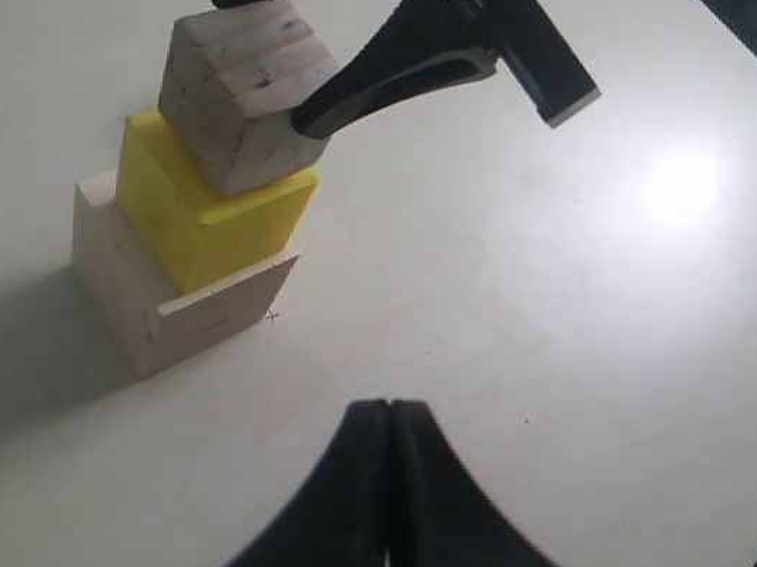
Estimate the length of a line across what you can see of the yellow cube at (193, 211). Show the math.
Actual size ≈ 7.9 cm
Opposite edges: (117, 182), (284, 245)
Size in pixels = √((284 - 117)² + (245 - 182)²) = 178 px
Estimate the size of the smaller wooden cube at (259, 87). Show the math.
Actual size ≈ 6.8 cm
Opposite edges: (166, 121), (334, 61)
Size in pixels = √((334 - 166)² + (121 - 61)²) = 178 px
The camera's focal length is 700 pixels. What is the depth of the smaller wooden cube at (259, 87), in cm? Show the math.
Depth = focal length × actual size / size in pixels = 700 × 6.8 / 178 = 26.7 cm
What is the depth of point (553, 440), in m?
0.453
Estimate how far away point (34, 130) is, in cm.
42.0
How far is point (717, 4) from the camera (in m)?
2.185
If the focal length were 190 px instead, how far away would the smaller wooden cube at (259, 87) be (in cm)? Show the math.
Depth = focal length × actual size / size in pixels = 190 × 6.8 / 178 = 7.3 cm
